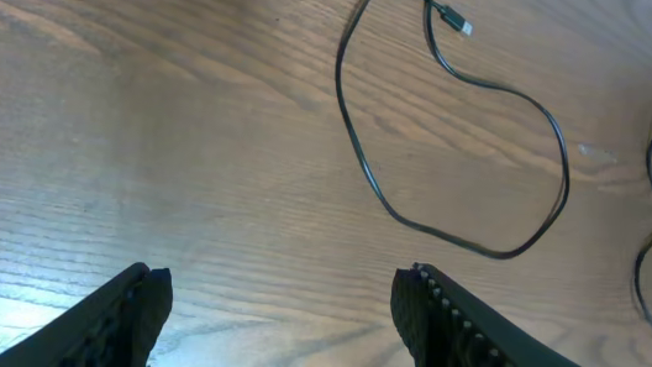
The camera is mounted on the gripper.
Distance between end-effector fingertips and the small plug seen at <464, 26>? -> ~421 millimeters
